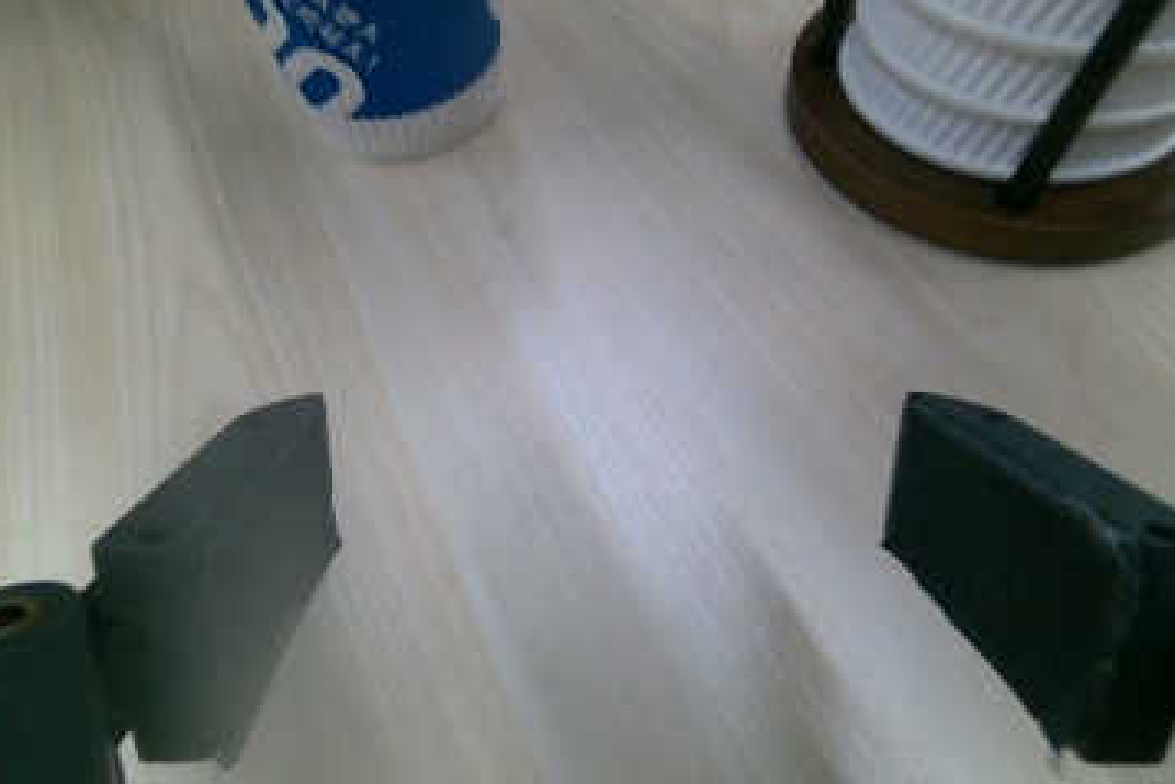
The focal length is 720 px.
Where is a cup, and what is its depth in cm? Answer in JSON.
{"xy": [383, 54], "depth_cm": 17.3}
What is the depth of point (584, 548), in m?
0.139
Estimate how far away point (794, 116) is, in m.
0.188
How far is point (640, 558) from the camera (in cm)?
13.7
